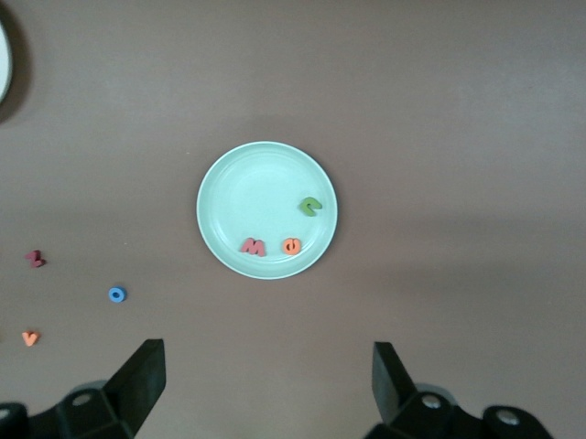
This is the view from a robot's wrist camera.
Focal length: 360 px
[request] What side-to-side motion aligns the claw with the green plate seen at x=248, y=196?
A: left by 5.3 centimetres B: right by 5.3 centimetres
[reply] A
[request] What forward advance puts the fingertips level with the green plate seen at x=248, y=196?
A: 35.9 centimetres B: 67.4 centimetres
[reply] A
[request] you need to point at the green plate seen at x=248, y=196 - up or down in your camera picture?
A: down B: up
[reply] B
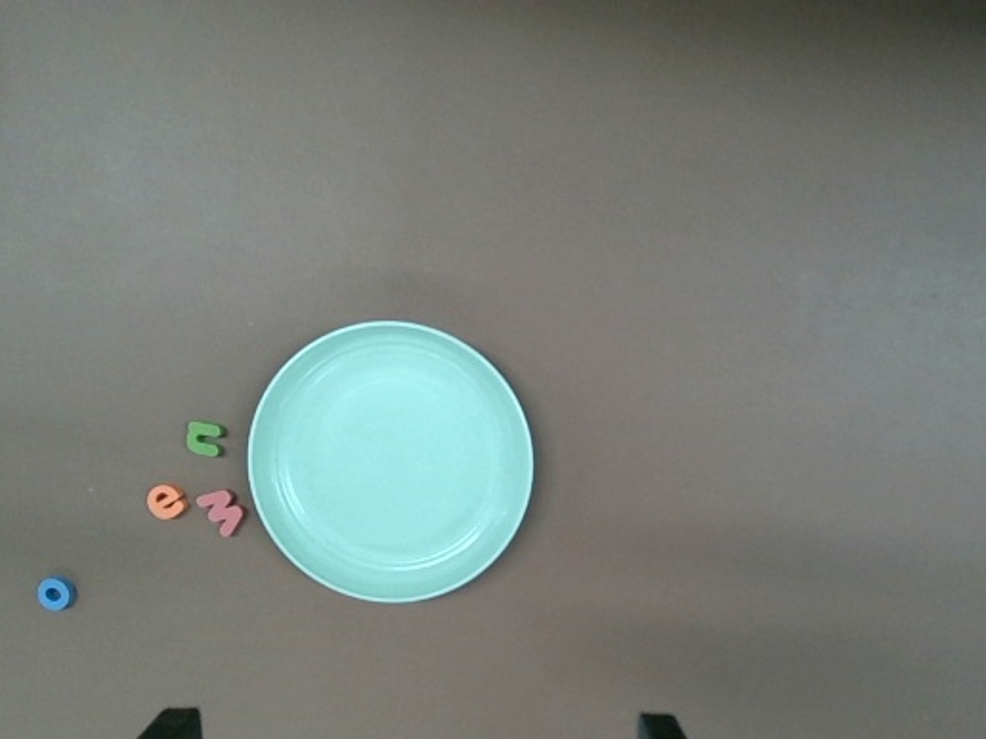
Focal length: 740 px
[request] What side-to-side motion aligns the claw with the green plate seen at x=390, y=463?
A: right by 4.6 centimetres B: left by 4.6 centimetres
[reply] B
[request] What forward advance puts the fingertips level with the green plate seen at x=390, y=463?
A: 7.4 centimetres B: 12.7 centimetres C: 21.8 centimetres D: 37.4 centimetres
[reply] D
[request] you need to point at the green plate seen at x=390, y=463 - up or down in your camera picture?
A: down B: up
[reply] B
